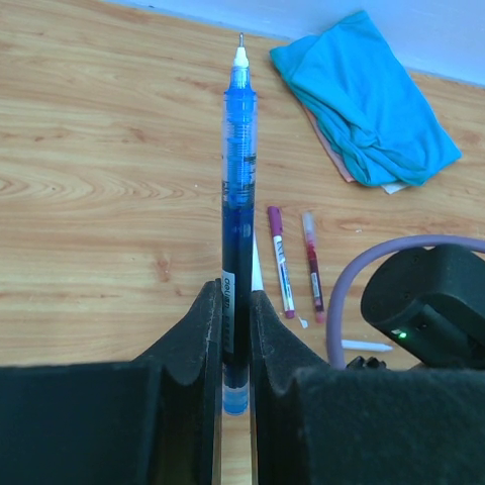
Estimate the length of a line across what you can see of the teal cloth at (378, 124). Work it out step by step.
True size ~ 28.0 cm
Edge pixels: (318, 36), (420, 184)
Size in the image = sqrt((420 - 318)**2 + (184 - 36)**2) = 180 px
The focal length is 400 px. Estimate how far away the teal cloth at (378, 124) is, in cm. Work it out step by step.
Depth = focal length * true size / size in the image = 400 * 28.0 / 180 = 62.2 cm
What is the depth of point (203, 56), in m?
0.588
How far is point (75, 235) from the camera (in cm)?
41.5
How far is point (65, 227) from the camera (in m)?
0.416
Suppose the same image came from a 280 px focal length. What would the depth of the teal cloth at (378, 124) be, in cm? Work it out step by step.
Depth = focal length * true size / size in the image = 280 * 28.0 / 180 = 43.6 cm
